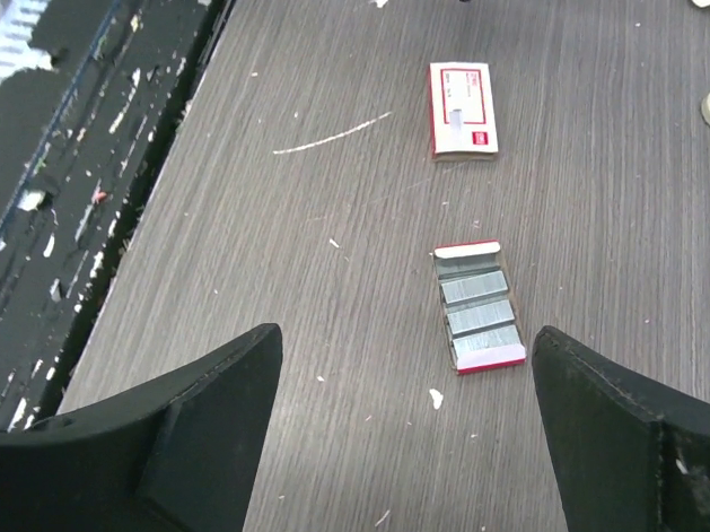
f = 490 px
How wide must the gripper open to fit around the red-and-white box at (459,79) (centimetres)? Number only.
4.0
